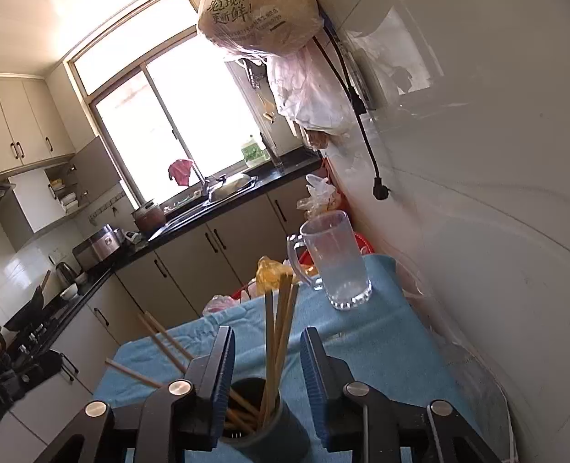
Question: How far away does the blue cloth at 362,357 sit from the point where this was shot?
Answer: Roughly 0.35 metres.

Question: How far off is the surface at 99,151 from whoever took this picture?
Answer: Around 1.79 metres.

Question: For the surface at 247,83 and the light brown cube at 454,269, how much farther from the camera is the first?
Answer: This image doesn't seem to have a light brown cube in it.

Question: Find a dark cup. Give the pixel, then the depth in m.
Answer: 275,440, 0.21 metres

